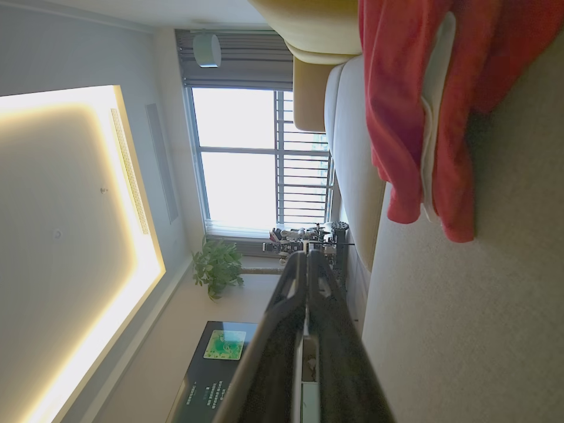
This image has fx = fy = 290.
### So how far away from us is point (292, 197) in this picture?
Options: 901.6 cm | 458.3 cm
458.3 cm

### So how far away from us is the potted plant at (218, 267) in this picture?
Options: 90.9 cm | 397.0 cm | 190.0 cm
397.0 cm

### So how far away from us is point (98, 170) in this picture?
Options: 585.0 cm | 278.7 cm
278.7 cm

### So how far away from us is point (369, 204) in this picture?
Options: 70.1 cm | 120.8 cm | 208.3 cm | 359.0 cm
70.1 cm

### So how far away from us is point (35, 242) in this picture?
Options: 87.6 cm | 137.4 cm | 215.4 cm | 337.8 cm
215.4 cm

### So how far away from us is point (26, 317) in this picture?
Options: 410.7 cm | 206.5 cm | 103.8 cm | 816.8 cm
206.5 cm

